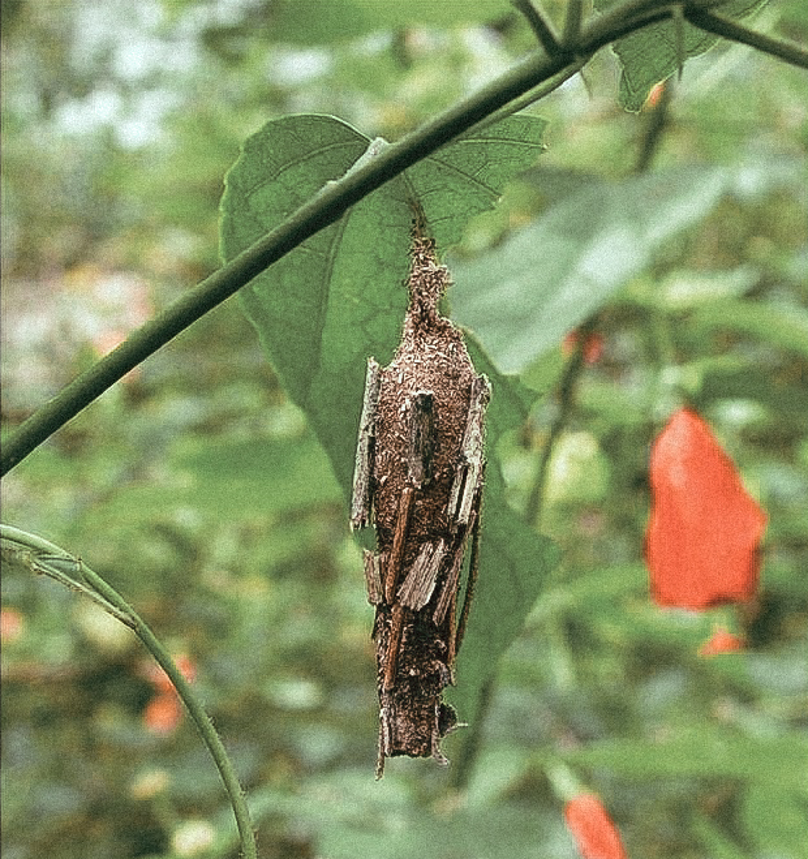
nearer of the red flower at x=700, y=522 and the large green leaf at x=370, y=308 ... The large green leaf.
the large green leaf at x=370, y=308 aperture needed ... 1 inch.
